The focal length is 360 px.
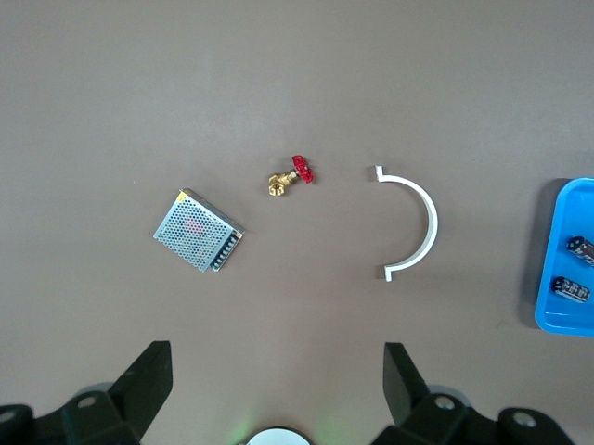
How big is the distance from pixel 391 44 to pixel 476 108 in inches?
6.83

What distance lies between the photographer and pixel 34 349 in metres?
0.73

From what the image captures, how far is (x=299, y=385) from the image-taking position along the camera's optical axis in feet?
2.28

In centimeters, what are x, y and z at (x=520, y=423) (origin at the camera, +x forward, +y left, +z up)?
(9.4, -5.8, -5.2)

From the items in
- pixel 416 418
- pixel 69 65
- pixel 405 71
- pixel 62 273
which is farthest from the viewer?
pixel 62 273

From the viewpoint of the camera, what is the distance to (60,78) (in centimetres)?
62.4

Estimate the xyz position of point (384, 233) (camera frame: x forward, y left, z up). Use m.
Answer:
(0.629, -0.148, -0.012)

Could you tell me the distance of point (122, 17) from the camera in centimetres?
59.8

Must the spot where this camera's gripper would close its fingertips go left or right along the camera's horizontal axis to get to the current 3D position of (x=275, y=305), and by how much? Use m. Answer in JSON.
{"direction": "left", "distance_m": 0.036}

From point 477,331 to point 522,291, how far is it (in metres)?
0.10

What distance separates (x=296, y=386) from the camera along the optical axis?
69.6 cm

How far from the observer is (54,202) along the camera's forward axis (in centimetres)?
66.6

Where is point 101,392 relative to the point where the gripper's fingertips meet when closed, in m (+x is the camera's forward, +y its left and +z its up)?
(-0.052, 0.052, 0.010)

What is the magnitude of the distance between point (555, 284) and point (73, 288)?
0.87 metres

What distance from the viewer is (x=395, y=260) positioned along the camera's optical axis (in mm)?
636

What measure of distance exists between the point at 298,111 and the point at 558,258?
0.51 metres

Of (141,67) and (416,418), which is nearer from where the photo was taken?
(416,418)

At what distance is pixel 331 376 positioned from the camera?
2.252 ft

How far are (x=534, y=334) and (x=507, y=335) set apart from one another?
4.6cm

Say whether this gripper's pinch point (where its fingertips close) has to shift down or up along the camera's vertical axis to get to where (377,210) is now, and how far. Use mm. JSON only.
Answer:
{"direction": "up", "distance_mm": 89}

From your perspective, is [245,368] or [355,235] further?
[245,368]

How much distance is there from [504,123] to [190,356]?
702mm

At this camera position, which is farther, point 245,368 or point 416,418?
point 245,368

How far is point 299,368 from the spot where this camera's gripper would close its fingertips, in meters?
0.56

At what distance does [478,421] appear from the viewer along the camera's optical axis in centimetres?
10.3

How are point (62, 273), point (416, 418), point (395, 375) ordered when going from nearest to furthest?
point (416, 418) < point (395, 375) < point (62, 273)

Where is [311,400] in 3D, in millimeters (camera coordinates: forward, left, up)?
(699, -22, -339)
